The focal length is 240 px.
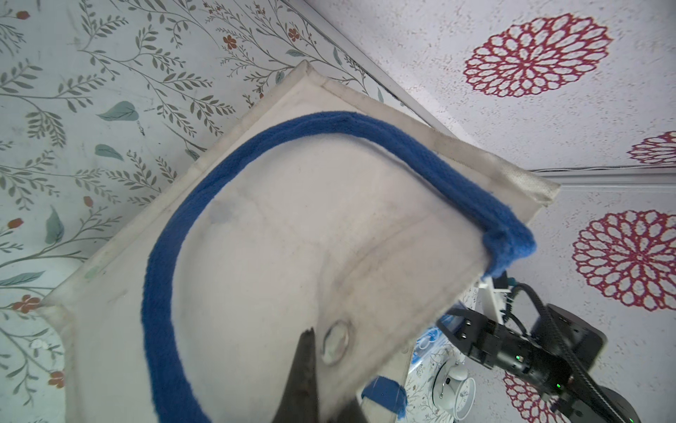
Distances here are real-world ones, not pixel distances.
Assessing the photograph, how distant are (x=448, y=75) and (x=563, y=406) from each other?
505 mm

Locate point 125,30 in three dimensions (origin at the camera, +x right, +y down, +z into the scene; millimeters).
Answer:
(-196, -168, 234)

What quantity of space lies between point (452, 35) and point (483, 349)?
44.6cm

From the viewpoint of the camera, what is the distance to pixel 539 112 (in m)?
0.458

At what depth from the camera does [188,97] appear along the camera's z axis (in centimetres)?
26.6

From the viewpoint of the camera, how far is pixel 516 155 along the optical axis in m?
0.630

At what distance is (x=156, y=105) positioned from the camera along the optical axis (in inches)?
9.92

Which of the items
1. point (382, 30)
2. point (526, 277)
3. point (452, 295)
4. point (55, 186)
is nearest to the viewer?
point (452, 295)

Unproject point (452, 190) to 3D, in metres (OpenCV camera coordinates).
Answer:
(0.055, -0.008, 0.099)

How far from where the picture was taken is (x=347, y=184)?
13.5 cm

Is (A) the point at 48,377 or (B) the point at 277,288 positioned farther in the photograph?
(A) the point at 48,377

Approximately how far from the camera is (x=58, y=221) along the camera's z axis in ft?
0.723

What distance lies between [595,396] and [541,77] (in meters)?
0.434

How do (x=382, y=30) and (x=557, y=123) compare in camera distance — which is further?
(x=557, y=123)

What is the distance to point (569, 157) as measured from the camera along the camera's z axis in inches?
22.68

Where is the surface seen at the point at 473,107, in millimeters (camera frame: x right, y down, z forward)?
(319, -201, 494)

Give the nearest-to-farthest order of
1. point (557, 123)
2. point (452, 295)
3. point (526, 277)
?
point (452, 295)
point (557, 123)
point (526, 277)

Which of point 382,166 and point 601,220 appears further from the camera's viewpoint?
point 601,220

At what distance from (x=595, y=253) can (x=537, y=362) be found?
1.492 ft

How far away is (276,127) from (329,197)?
6.5 centimetres

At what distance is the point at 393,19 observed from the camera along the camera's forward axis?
350 millimetres

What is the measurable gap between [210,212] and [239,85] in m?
0.199

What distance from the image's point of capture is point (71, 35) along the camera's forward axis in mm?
215
